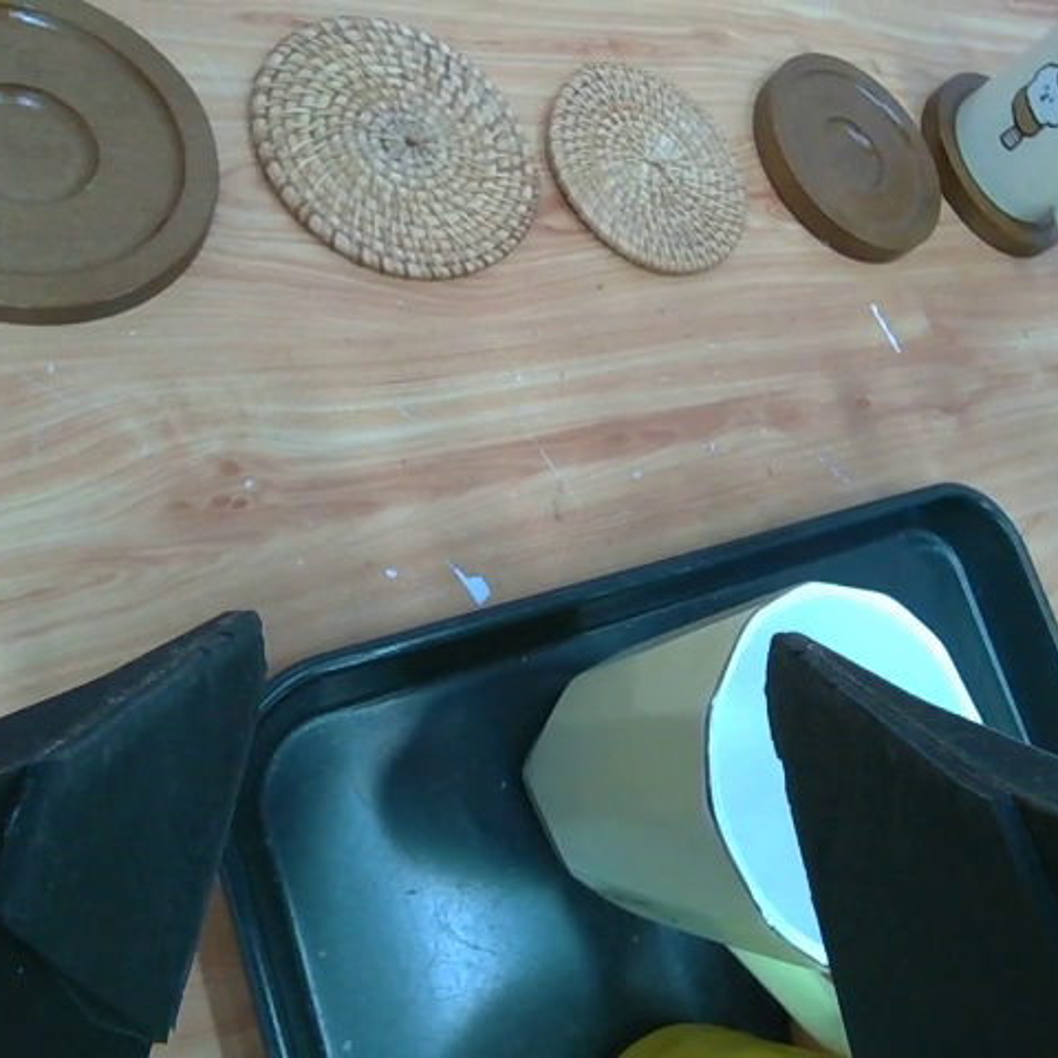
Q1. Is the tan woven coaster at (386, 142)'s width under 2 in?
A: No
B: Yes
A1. A

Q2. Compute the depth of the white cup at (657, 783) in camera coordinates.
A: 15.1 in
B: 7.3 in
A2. B

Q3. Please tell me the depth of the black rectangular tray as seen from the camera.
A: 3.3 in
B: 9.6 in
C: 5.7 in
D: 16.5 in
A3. B

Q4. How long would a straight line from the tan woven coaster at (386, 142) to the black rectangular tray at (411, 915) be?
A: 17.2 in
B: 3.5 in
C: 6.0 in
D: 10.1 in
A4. D

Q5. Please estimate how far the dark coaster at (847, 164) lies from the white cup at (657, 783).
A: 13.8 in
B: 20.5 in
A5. A

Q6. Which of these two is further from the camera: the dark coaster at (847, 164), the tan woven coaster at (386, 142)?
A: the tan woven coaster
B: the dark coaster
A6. B

